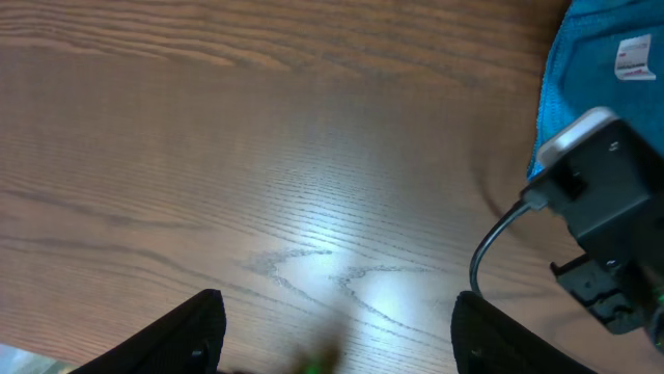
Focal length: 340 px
(1) Which half, top or bottom, does the blue cloth seen at (582,86) occupy after the frame is given a three-quarter turn anticlockwise?
Solution: bottom
(2) In the camera's view, which way, right or left, should the tag seen at (633,71) be pushed to move it toward the gripper?
Solution: left
(3) Tapping the tag seen at (633,71) on its left edge sends it which way, away from the centre or toward the centre of the image?
Solution: away from the centre
